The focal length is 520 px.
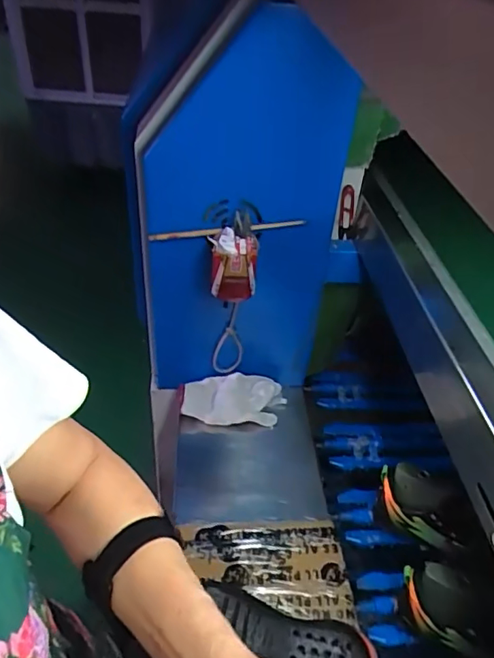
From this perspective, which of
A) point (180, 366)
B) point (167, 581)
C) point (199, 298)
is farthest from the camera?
point (180, 366)

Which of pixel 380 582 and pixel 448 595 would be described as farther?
pixel 380 582

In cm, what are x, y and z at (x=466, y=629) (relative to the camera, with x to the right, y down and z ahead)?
(26.5, 36.3, 62.8)

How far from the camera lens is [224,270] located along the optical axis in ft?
2.44

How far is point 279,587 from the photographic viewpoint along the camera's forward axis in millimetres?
699

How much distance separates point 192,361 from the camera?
3.132ft

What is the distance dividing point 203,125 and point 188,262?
58.0cm

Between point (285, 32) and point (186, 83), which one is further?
point (186, 83)

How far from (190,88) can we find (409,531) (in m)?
1.02

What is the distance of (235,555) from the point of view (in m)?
0.73

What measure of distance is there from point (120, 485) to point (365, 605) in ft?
1.55

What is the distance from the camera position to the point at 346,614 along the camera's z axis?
677 millimetres

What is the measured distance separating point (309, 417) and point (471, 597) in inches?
17.43

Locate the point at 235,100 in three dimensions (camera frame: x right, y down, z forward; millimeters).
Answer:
(-24, -461, 1049)

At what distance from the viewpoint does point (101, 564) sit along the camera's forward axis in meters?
0.38

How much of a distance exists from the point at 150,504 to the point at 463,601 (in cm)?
45.4

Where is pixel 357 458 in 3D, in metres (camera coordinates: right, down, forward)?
(0.195, 0.229, 0.918)

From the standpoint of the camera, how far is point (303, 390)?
1.03 metres

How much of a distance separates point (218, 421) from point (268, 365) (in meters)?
0.14

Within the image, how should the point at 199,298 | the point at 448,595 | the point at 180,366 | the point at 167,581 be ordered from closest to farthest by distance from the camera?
the point at 167,581
the point at 448,595
the point at 199,298
the point at 180,366

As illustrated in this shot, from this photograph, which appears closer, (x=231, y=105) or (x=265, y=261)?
(x=265, y=261)

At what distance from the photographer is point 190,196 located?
151.0cm

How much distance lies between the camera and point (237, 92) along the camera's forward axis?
1016 millimetres
